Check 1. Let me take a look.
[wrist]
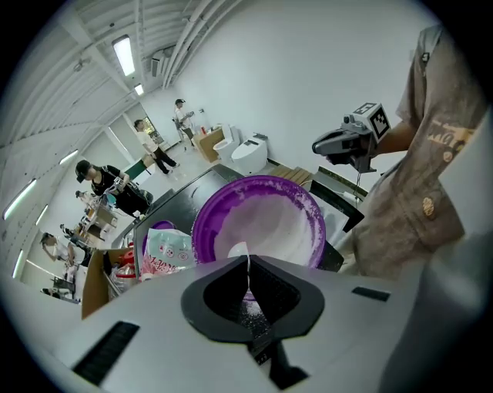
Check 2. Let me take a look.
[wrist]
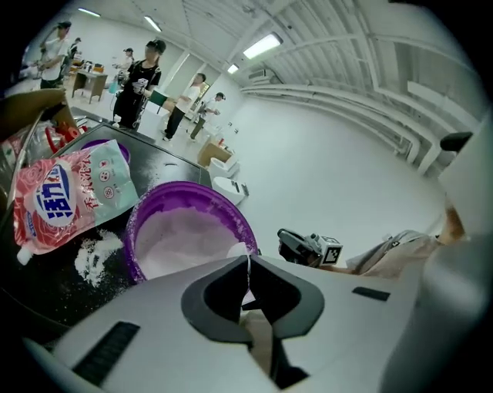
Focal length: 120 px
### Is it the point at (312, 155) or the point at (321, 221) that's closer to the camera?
Weighing the point at (312, 155) against the point at (321, 221) for camera distance, the nearer is the point at (321, 221).

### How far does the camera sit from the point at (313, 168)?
The distance between the lens and the point at (313, 168) is 1.5 m.

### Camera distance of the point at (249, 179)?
The point at (249, 179) appears at a camera distance of 2.3 m.

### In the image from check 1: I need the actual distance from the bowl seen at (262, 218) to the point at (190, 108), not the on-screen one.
The straight-line distance between the bowl seen at (262, 218) and the point at (190, 108) is 5.1 m.

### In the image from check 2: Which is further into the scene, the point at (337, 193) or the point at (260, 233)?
Out of the point at (337, 193) and the point at (260, 233), the one further from the camera is the point at (260, 233).

